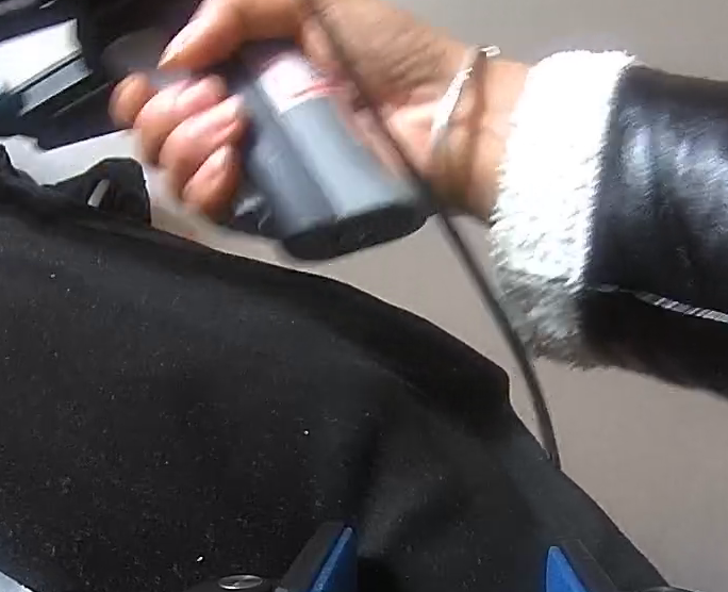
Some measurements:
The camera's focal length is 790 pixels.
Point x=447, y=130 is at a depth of 24.1 cm.
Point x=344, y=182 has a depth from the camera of 23.5 cm.
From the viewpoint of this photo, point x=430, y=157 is 24.4 cm away.
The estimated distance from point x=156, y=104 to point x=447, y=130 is 9.5 cm.
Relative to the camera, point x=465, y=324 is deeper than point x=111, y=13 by 114.0 cm.
